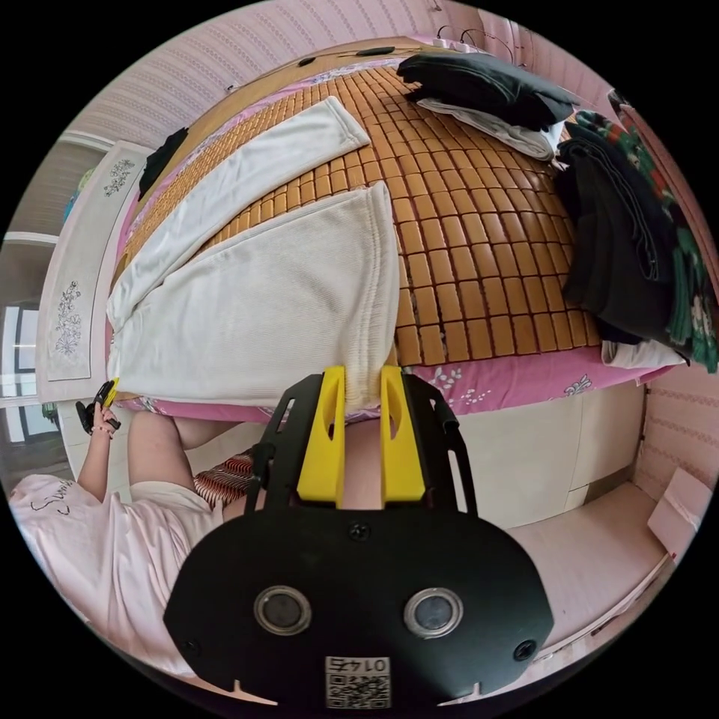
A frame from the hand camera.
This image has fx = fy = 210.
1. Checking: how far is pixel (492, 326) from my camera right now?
approximately 17.6 cm
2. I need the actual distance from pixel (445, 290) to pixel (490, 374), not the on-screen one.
approximately 9.3 cm
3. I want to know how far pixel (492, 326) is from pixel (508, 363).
approximately 3.9 cm
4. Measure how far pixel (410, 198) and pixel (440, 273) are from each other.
approximately 10.5 cm
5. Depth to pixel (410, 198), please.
approximately 19.3 cm
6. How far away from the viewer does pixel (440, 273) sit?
approximately 18.9 cm
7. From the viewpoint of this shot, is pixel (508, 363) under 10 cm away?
no
